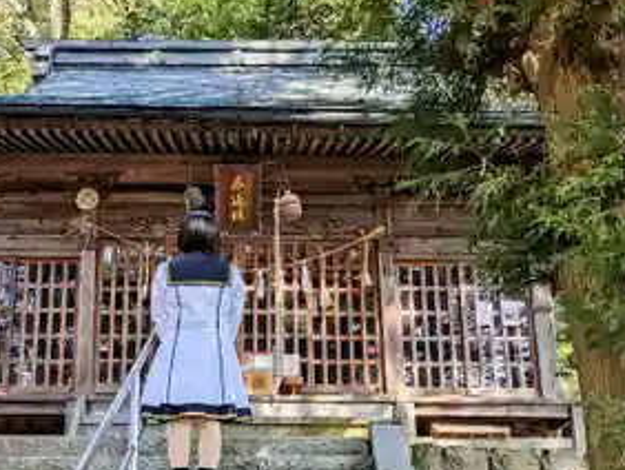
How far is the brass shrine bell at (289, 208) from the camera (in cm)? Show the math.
Endpoints: (288, 189), (288, 223)
Physical span: about 29.6 cm
Apparent span = 223 - 189 = 34 px
Focal length: about 910 px
Depth = focal length * physical span / apparent span = 910 * 29.6 / 34 = 792.2 cm
